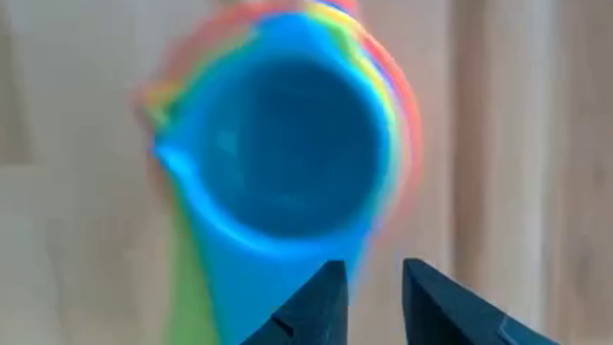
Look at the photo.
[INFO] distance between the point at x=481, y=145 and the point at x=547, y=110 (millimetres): 34
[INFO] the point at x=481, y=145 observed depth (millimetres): 201
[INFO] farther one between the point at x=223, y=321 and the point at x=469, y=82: point at x=469, y=82
